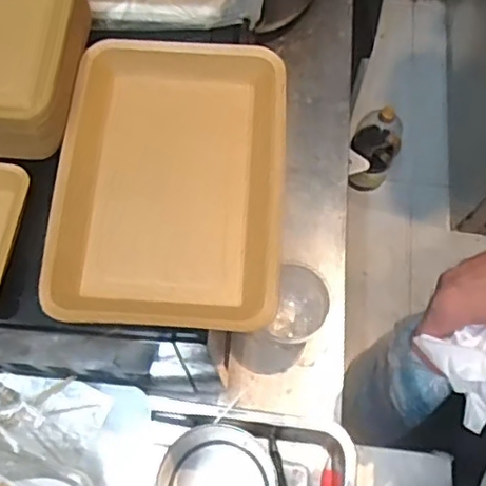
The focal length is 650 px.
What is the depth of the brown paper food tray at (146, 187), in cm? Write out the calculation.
Edge pixels: (160, 42), (160, 326)
Actual span ≈ 23.2 cm
Apparent span = 326 − 42 = 284 px
Depth = focal length × actual span / apparent span = 650 × 23.2 / 284 = 53.1 cm
